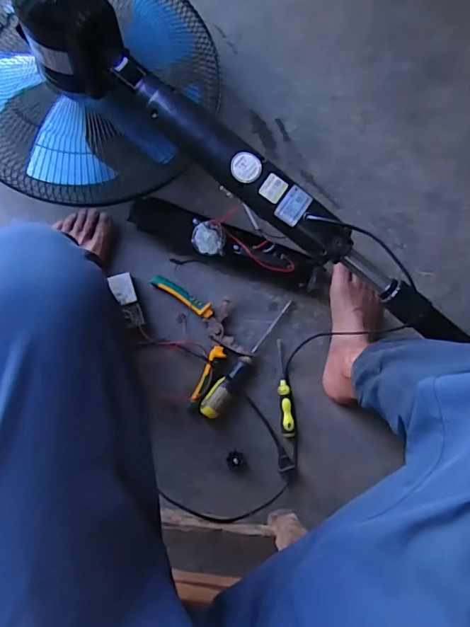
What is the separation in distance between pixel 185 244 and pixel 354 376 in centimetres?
32.3

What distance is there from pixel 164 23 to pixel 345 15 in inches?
15.19

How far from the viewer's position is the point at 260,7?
32.83 inches

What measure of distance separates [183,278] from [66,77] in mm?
319

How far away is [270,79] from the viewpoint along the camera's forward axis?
0.833 meters

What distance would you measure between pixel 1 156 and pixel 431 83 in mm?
761

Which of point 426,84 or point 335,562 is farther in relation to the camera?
point 426,84

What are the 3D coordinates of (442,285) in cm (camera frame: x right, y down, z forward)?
(37.0, -5.0, 84.6)

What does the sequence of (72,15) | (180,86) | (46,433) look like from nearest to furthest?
(46,433)
(72,15)
(180,86)

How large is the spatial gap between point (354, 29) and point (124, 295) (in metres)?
0.657

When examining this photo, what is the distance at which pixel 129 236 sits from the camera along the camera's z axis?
2.406ft

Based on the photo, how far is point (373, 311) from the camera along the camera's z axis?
74.6 cm

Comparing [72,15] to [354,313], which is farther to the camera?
[354,313]

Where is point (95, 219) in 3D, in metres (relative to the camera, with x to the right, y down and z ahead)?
(-0.211, -0.142, 0.720)

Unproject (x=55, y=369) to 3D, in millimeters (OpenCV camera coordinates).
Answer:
(-108, 34, 287)

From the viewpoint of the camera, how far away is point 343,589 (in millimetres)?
364

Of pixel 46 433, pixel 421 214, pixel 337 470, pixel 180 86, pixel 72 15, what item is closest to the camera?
pixel 46 433

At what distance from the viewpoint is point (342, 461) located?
2.527 ft

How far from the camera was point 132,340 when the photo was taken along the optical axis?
2.358ft

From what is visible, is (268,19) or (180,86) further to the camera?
(268,19)

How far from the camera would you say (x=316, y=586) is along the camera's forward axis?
14.92 inches

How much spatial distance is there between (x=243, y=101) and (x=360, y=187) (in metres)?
0.255

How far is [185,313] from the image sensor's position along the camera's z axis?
0.749 metres
